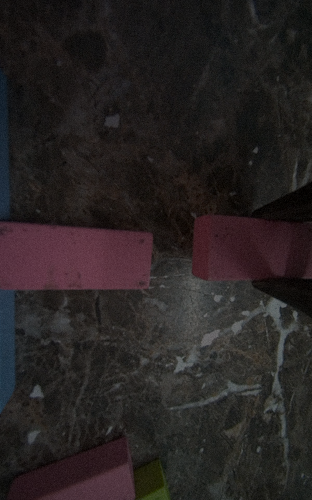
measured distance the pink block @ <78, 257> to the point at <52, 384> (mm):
77
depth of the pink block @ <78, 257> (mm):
78
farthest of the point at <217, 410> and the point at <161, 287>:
point at <217, 410>
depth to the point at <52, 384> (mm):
97
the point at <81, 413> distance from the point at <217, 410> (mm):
89
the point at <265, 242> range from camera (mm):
80
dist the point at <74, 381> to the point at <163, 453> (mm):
86
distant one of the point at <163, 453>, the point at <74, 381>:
point at <163, 453>
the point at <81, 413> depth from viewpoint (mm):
104
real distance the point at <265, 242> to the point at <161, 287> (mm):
57
